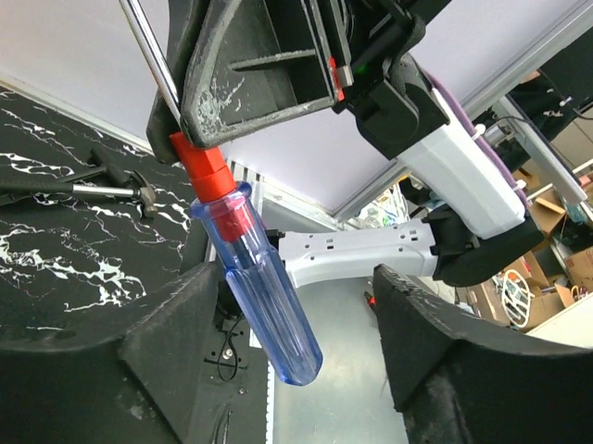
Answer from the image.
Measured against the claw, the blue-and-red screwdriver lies left.
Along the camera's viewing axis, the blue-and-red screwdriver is five inches out.
